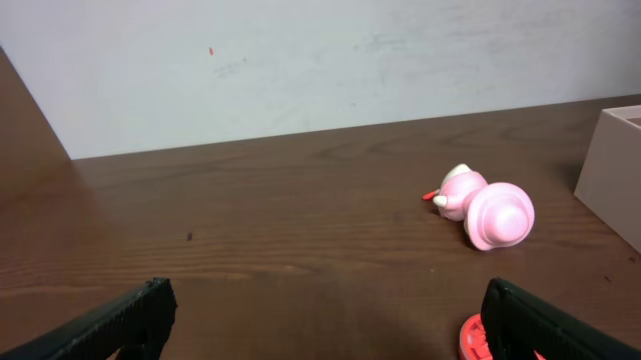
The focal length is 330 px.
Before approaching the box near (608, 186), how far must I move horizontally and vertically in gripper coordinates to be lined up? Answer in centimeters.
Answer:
To line the gripper up with the box near (608, 186) in its own frame, it should move 28.9 centimeters to the right and 7.6 centimeters down.
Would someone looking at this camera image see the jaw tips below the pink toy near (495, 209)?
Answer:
Yes.
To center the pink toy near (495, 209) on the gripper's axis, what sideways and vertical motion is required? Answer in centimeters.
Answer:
It's 15.7 centimeters to the right and 8.0 centimeters down.
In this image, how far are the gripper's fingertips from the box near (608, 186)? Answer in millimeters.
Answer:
Looks like 371 millimeters.
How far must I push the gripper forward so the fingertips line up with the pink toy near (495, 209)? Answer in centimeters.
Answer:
18.1 centimeters in the pointing direction.
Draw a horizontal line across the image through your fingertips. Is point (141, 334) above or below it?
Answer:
Point (141, 334) appears below the fingertips in the image.
